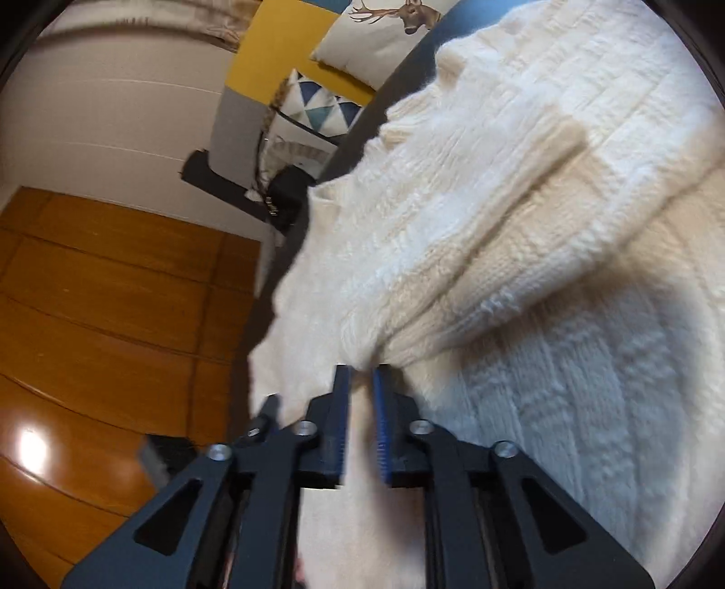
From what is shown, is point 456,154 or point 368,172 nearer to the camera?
point 456,154

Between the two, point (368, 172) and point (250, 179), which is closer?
point (368, 172)

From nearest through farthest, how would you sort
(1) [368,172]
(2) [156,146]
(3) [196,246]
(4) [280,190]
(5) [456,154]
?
1. (5) [456,154]
2. (1) [368,172]
3. (4) [280,190]
4. (2) [156,146]
5. (3) [196,246]

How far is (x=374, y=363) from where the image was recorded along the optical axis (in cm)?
12.7

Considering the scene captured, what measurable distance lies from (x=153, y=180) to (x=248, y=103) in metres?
0.81

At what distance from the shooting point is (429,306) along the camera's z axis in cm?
10.1

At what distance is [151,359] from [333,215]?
3.796 feet

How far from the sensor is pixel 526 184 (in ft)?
0.22

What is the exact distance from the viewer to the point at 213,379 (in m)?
1.06

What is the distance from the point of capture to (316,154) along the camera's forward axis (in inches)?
27.91

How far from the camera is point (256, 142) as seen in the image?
0.80 m

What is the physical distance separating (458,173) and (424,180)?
0.072 ft

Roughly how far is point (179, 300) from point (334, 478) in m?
1.36

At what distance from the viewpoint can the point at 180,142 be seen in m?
0.95

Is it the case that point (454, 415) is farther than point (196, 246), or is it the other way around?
point (196, 246)

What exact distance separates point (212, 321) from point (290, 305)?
3.669ft

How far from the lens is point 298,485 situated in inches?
2.54

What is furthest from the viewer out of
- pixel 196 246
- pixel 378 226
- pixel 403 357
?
pixel 196 246

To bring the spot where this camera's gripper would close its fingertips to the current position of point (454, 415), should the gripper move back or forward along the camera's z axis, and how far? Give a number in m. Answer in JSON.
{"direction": "back", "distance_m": 0.033}

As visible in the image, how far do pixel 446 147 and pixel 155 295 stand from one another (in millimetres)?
1392

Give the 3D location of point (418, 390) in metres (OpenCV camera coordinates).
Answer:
(0.026, 0.038, 0.115)

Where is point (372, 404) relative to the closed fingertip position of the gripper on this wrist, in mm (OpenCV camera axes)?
(7, 15, 7)

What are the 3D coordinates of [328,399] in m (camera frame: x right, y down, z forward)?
(-0.011, 0.036, 0.101)

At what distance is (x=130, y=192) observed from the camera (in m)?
1.09

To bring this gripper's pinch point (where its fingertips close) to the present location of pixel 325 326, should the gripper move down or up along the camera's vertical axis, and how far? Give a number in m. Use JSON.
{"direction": "up", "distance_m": 0.023}

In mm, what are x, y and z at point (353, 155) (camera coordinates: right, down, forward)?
(-4, -171, 292)

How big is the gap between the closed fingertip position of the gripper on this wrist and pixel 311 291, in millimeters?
93
